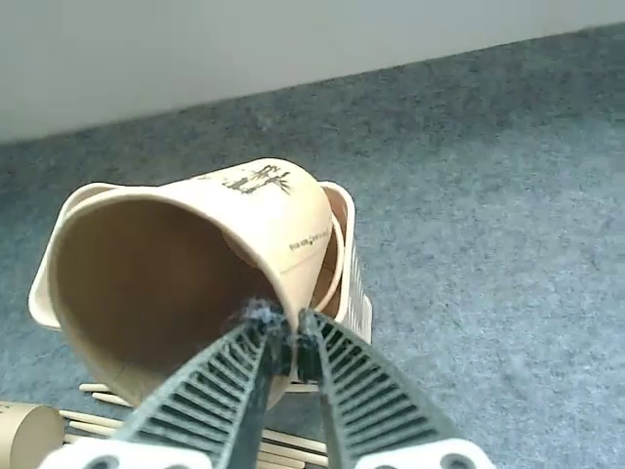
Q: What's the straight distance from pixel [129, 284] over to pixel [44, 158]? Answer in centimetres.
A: about 40.3cm
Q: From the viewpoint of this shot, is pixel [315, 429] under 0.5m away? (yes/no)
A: yes
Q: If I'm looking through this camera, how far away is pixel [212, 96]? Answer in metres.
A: about 0.458m
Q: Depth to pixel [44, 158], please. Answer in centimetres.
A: about 46.7cm
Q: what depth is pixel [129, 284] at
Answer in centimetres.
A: about 15.1cm
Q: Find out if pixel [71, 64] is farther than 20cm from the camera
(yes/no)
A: yes
